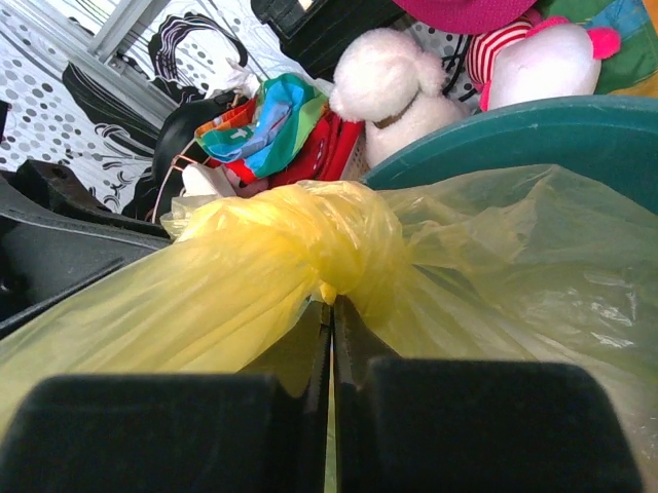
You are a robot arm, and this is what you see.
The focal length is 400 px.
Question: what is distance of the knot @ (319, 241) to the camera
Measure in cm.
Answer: approximately 13.9cm

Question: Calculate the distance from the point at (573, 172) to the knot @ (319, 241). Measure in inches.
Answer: approximately 5.4in

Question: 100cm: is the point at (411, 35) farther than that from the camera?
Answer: no

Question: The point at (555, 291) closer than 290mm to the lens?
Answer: yes

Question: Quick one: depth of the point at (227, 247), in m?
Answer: approximately 0.144m

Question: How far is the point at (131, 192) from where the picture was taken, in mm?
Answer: approximately 727mm

